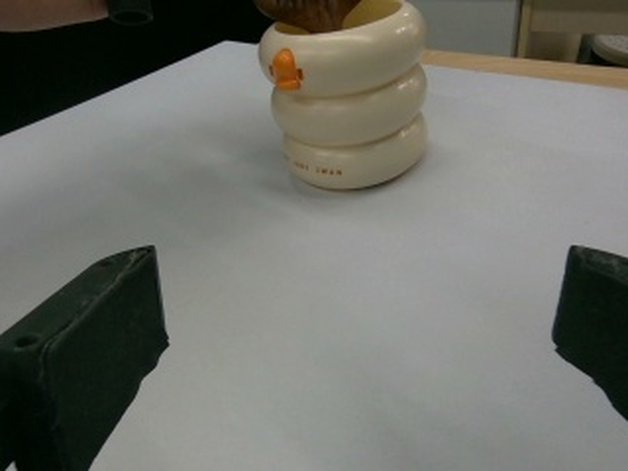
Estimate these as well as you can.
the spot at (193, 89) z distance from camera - 19.7 inches
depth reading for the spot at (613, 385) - 3.1 inches
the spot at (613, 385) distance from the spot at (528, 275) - 5.3 inches
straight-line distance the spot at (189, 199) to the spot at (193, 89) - 9.5 inches
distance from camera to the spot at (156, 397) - 7.4 inches
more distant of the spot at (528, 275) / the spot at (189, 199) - the spot at (189, 199)
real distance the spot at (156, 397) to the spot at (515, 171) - 9.6 inches
